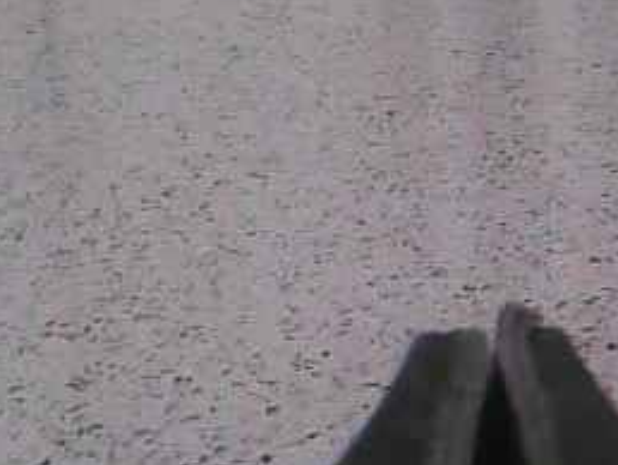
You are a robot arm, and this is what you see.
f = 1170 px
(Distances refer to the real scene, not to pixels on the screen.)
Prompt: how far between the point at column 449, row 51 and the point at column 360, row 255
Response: Just about 13.1 centimeters.

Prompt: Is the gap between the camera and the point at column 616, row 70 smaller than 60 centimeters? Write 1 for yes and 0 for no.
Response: 1

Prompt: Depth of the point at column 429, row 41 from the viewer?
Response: 40.1 centimeters or so.

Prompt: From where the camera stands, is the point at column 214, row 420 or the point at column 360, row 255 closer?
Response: The point at column 214, row 420 is closest.

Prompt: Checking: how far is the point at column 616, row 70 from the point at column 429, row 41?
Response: Just about 6.8 centimeters.

